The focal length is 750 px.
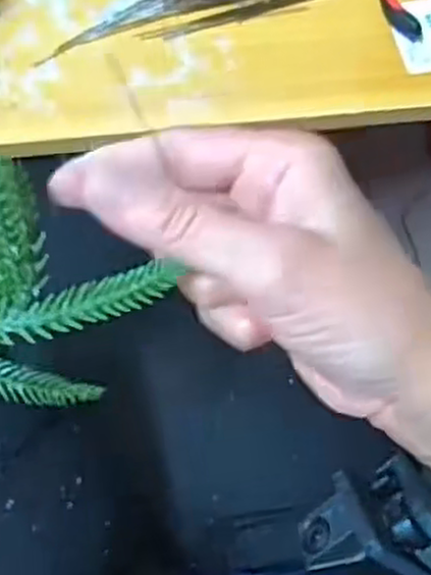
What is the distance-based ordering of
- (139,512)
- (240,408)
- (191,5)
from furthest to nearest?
(191,5) → (139,512) → (240,408)

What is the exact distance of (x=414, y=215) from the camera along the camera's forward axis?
3.326 feet

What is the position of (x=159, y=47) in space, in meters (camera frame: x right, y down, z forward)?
(-0.036, -0.156, 0.489)

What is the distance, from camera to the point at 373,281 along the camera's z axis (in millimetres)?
211

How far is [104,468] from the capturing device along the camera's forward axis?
0.463 metres

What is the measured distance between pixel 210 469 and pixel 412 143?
761mm

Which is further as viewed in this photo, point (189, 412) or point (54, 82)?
point (54, 82)

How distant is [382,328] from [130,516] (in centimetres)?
29.1

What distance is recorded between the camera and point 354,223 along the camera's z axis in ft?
0.711

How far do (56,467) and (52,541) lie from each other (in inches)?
1.71

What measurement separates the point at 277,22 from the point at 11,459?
0.325m

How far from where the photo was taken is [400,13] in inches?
19.15

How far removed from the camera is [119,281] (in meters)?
0.239

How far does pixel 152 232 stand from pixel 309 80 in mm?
304

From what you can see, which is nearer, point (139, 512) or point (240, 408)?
point (240, 408)

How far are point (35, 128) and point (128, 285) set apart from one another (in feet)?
0.873

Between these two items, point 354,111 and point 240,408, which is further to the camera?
point 354,111

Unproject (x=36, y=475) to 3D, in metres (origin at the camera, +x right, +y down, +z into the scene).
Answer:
(-0.109, 0.115, 0.462)

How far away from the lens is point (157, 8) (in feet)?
1.647

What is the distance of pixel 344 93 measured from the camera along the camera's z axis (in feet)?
1.588

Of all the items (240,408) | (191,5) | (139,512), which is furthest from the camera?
(191,5)

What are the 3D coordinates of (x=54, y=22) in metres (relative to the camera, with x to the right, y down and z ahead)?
(-0.105, -0.174, 0.502)

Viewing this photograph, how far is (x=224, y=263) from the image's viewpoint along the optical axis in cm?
21.2
